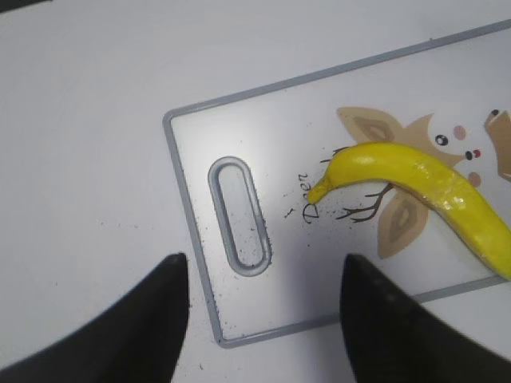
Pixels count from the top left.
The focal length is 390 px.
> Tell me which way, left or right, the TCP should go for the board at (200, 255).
Left
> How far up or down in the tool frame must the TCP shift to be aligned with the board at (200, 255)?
Down 11.9 cm
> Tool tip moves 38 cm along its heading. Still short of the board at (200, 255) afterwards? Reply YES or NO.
NO
